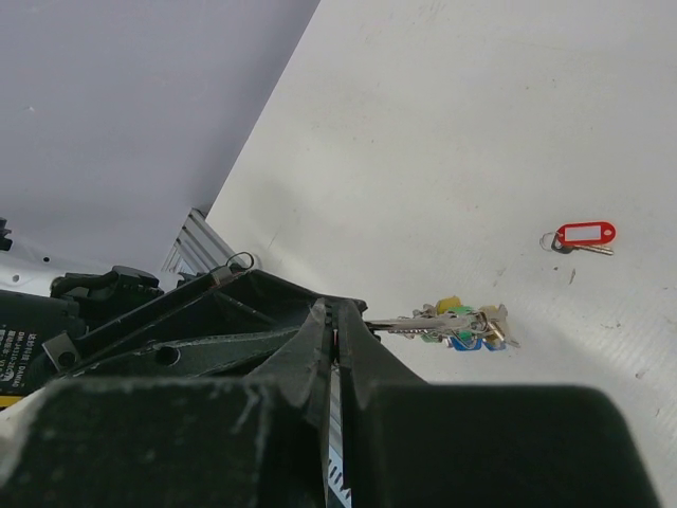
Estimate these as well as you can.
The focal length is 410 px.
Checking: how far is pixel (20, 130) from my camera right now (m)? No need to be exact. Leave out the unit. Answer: 0.62
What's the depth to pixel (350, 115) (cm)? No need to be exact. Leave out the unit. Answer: 63
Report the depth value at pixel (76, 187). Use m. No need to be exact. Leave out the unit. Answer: 0.70
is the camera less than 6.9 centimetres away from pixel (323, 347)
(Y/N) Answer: N
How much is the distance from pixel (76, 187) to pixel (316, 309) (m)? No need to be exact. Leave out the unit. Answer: 0.74
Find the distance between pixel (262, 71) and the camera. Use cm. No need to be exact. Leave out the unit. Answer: 80
